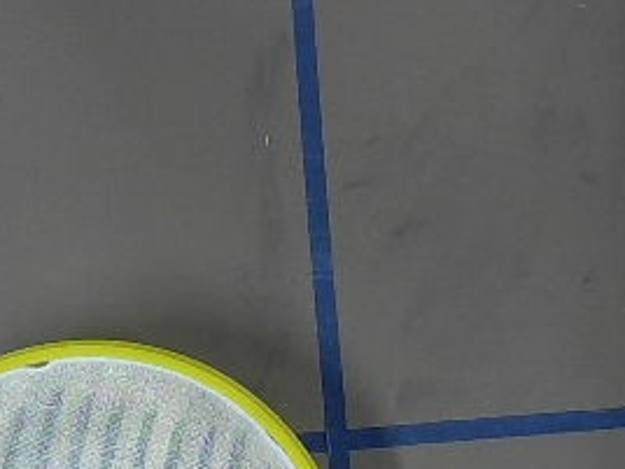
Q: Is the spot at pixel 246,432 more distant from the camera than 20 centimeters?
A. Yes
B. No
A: A. Yes
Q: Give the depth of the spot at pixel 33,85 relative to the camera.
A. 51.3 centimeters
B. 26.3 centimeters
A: A. 51.3 centimeters
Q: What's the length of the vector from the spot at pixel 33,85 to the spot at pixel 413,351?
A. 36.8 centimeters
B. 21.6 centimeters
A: B. 21.6 centimeters
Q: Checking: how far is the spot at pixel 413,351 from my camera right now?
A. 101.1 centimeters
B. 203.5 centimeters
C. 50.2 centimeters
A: C. 50.2 centimeters
